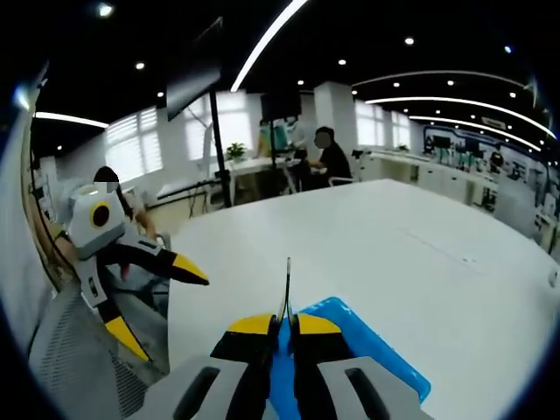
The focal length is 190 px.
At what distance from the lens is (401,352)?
156 mm

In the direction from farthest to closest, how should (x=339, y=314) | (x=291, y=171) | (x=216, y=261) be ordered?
(x=291, y=171) > (x=216, y=261) > (x=339, y=314)

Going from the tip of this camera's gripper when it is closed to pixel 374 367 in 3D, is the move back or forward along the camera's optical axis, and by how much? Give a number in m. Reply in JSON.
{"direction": "back", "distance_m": 0.080}

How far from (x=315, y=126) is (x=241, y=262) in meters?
4.60

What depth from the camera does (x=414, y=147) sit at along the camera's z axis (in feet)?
16.38

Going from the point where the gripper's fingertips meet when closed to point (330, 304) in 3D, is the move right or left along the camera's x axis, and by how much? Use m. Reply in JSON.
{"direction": "right", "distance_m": 0.052}

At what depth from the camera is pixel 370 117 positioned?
14.111 ft

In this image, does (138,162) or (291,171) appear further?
(138,162)

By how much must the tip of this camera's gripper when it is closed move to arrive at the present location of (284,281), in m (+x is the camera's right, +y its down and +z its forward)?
(0.000, 0.040, 0.189)

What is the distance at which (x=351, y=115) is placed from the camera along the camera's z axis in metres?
3.28

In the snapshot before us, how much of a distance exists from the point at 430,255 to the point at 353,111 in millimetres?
4040

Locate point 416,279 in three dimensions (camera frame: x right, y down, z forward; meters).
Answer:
(0.249, 0.104, 0.266)

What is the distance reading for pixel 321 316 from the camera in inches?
7.79

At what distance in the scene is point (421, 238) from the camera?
0.39 metres

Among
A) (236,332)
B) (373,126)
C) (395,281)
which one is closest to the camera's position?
(236,332)

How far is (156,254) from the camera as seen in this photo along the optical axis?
6.73 inches

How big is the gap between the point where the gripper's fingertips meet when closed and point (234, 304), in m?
0.18

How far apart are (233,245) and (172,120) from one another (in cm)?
424.5

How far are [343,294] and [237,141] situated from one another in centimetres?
416.4

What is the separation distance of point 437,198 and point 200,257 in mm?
992

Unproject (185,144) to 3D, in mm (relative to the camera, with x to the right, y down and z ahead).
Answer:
(-2148, -1739, 3418)

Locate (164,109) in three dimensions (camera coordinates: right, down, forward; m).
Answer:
(-2.633, -2.553, 2.943)

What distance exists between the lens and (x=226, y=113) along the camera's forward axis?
11.434 ft

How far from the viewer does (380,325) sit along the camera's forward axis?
0.669 feet

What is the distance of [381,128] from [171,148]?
576.2 centimetres

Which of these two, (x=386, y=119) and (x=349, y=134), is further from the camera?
(x=386, y=119)

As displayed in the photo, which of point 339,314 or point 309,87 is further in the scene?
point 309,87
